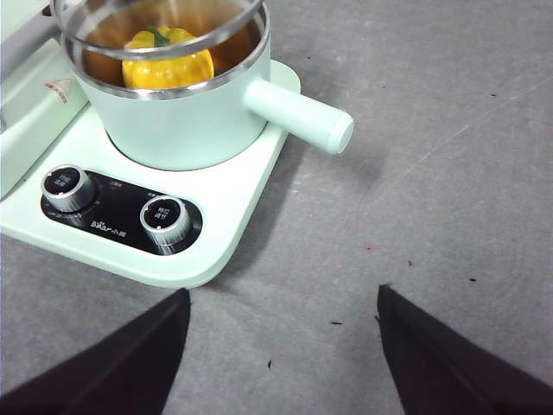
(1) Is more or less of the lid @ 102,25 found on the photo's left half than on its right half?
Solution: more
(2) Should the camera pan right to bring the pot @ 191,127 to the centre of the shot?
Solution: no
